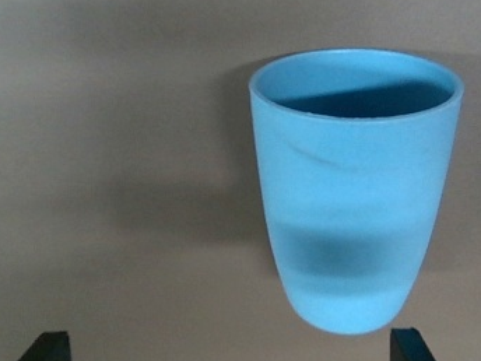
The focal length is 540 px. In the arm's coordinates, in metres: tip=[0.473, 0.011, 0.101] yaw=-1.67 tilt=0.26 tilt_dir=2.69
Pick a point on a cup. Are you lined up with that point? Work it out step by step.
Cup: at (355, 192)
Spot straight below the gripper: (263, 187)
Offset right in the picture ≈ 0.038 m
Offset up in the picture ≈ 0.031 m
Picture right, in the arm's axes = (cos(yaw), sin(yaw)) = (cos(-1.67), sin(-1.67)) = (-0.099, -0.995)
Picture up, in the arm's axes = (-sin(yaw), cos(yaw)) = (0.995, -0.099)
Move = offset right · picture right + offset up · picture up = 0.038 · (-0.099, -0.995) + 0.031 · (0.995, -0.099) = (0.027, -0.041) m
Target = tip + move = (0.473, 0.011) + (0.027, -0.041) = (0.500, -0.030) m
Length of the move = √(0.027² + (-0.041)²) = 0.049 m
Lined up (within 0.02 m)? 0.049 ≥ 0.02, so no
